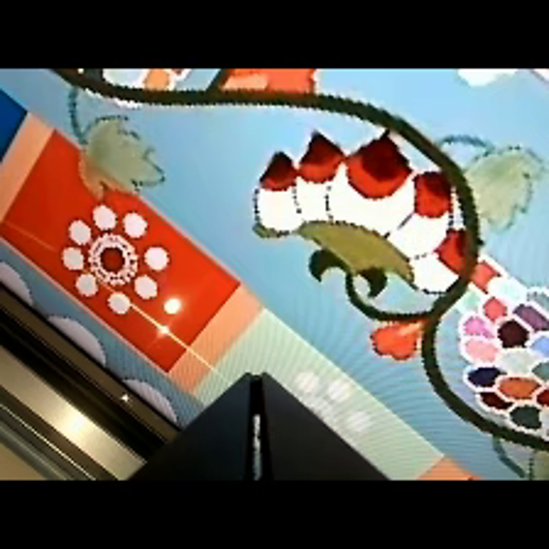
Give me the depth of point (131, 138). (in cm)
~31.1 cm.

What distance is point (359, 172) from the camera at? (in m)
~0.288 m.

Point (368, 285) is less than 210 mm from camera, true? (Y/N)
N.

